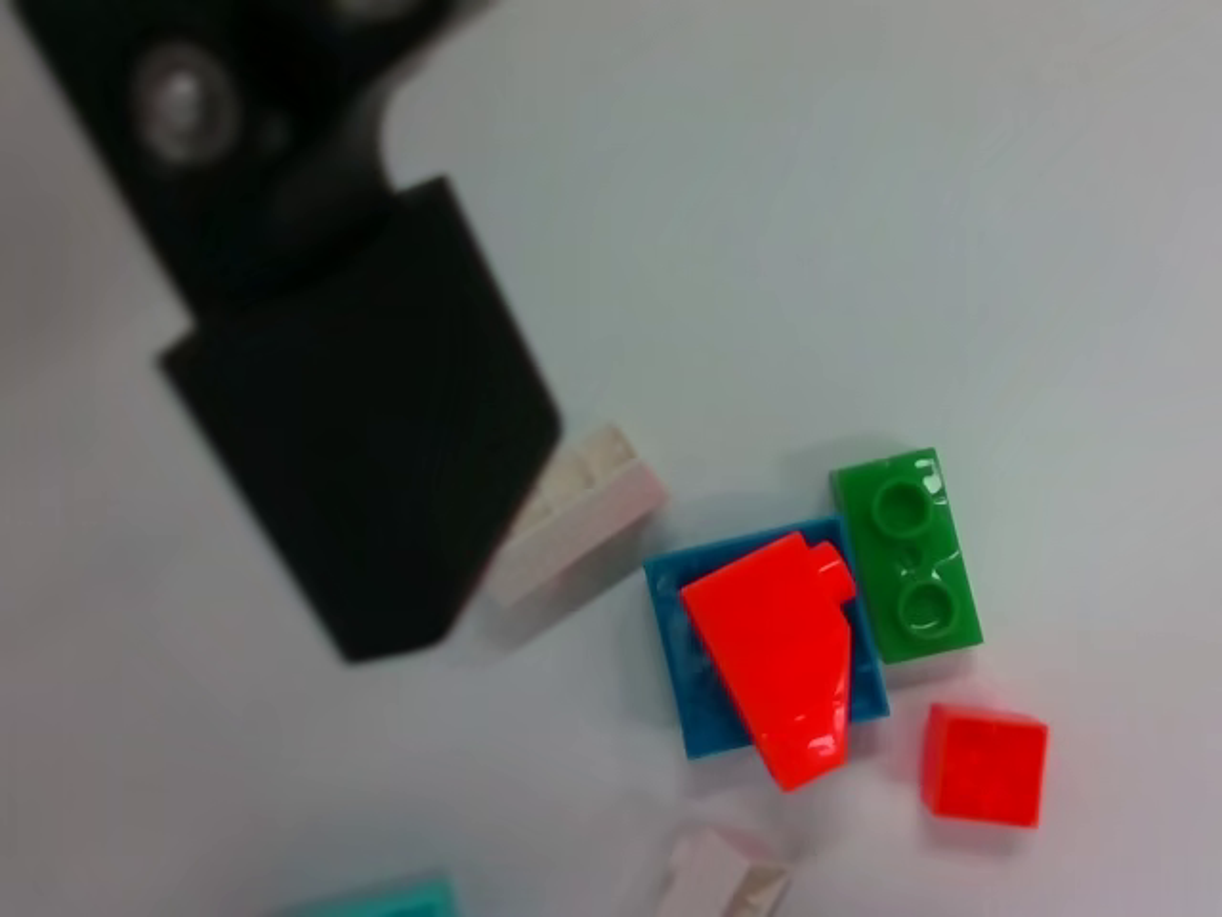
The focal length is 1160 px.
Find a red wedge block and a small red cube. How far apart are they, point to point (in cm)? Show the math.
Red wedge block: at (781, 656), depth ≈ 16.4 cm
Small red cube: at (984, 767), depth ≈ 17.7 cm
Difference across the image ≈ 3.7 cm
Depth difference = 17.7 - 16.4 = 1.3 cm
Distance = √(difference across the image² + depth difference²) = √(3.7² + 1.3²) = 3.9 cm
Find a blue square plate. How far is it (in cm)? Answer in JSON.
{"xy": [678, 652], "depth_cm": 18.1}
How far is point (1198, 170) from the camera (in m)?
0.188
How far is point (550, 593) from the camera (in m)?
0.192
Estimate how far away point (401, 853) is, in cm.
19.3
